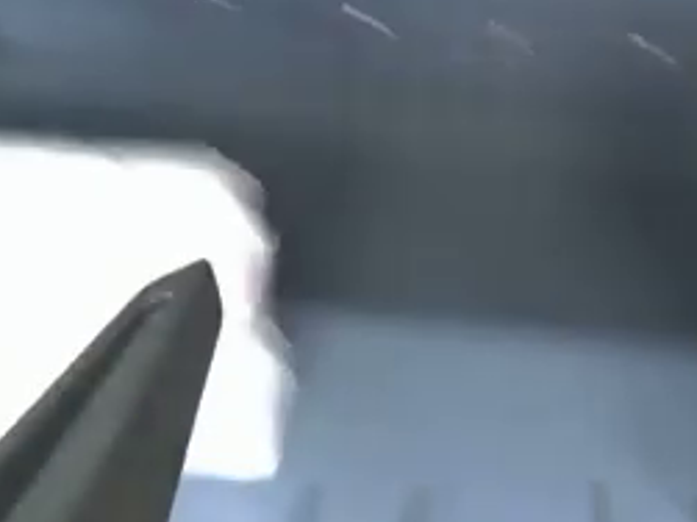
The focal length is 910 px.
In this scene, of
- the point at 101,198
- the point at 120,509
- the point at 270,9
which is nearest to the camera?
the point at 120,509

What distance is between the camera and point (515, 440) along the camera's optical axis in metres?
0.35

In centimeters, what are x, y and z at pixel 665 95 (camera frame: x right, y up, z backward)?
(16.5, 8.6, -45.7)

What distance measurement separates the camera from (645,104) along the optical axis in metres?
0.46

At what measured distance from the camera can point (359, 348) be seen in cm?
38.0

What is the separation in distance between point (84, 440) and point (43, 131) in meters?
0.42

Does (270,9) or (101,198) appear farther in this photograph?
(270,9)

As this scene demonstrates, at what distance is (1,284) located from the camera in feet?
0.95

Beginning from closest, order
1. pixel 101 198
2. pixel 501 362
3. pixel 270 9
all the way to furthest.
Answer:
pixel 101 198 < pixel 501 362 < pixel 270 9

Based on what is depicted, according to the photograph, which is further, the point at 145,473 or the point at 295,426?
the point at 295,426

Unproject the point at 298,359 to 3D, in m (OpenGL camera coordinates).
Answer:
(-0.019, -0.042, -0.378)

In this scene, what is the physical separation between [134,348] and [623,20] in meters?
0.41

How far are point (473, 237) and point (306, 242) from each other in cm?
7.6

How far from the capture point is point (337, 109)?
0.47 m

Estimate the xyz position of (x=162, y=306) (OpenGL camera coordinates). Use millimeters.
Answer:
(-23, -6, -117)

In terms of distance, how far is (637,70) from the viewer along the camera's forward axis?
46.2 cm

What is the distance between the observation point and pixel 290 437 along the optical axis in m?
0.35

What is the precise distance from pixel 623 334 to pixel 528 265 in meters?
0.05

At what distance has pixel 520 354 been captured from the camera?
374 mm

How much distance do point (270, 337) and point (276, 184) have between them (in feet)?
0.30

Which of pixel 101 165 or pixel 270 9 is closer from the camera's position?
pixel 101 165

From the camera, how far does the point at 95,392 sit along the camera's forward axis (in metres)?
0.10

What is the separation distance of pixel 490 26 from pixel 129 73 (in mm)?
190
